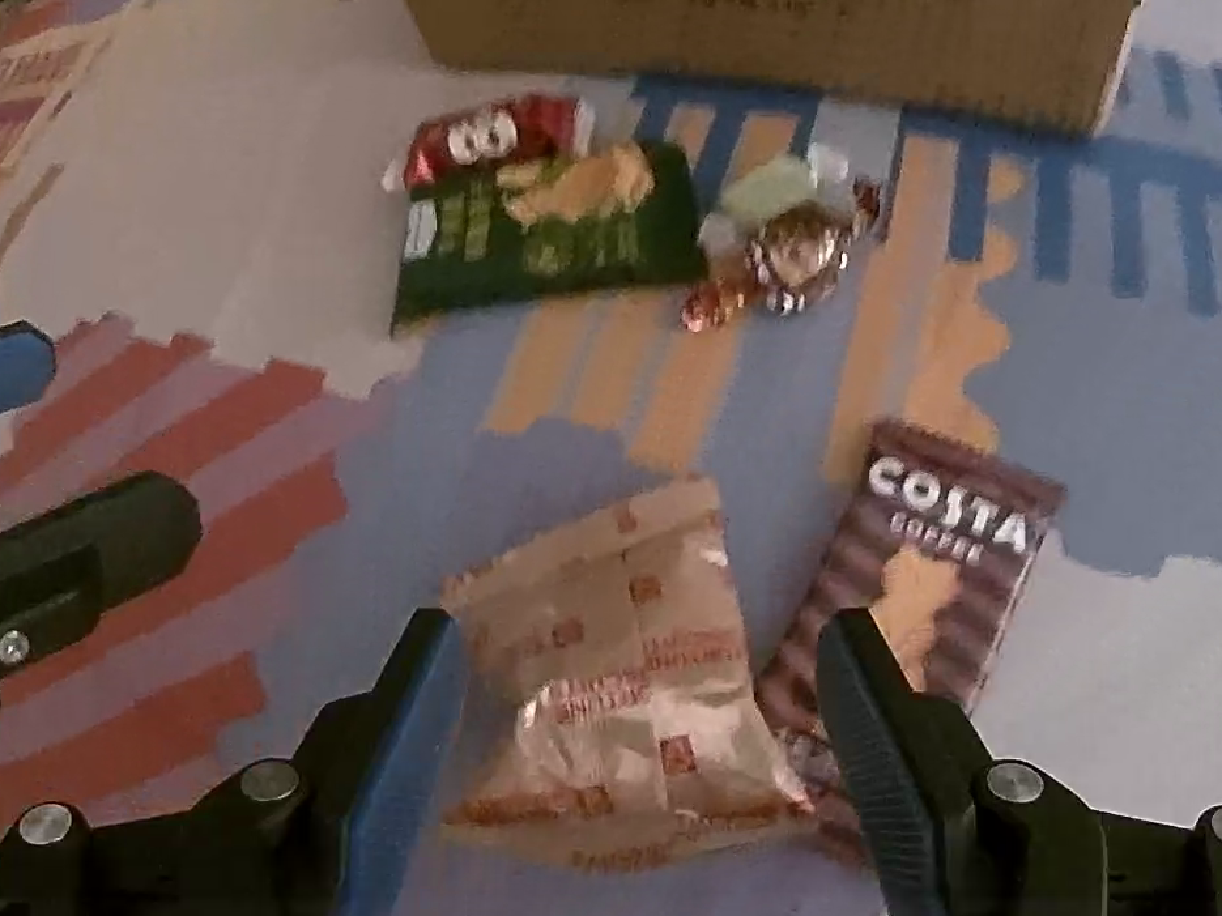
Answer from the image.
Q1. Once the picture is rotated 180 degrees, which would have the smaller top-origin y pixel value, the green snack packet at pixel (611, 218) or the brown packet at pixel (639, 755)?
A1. the brown packet

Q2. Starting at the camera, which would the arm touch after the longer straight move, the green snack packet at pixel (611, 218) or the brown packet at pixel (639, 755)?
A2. the green snack packet

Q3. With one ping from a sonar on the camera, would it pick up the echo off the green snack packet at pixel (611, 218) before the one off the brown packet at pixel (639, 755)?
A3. no

